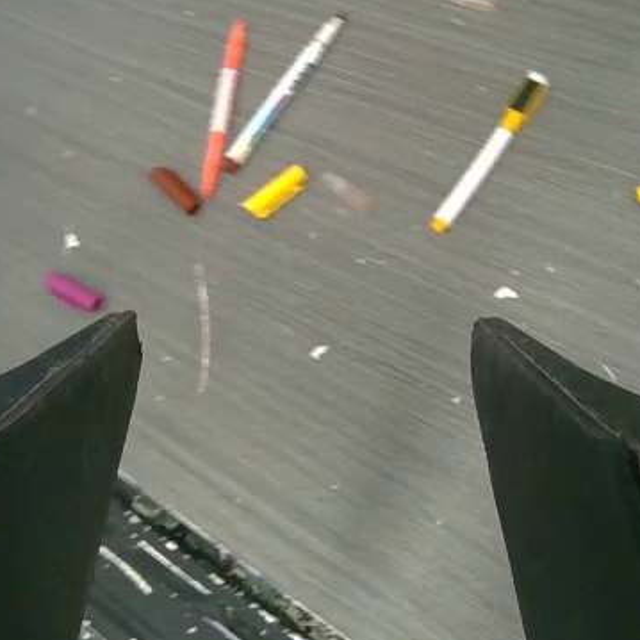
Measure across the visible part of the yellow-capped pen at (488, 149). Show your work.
Actual size ≈ 11.1 cm
Opposite edges: (432, 226), (543, 76)
Size in the image = sqrt((543 - 432)^2 + (226 - 76)^2) = 187 px
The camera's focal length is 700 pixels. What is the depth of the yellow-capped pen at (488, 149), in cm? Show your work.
Depth = focal length * actual size / size in the image = 700 * 11.1 / 187 = 41.6 cm
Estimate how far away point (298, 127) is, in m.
0.45
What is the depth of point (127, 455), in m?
0.40
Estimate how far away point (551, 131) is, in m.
0.40
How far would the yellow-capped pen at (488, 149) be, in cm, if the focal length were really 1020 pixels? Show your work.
Depth = focal length * actual size / size in the image = 1020 * 11.1 / 187 = 60.5 cm
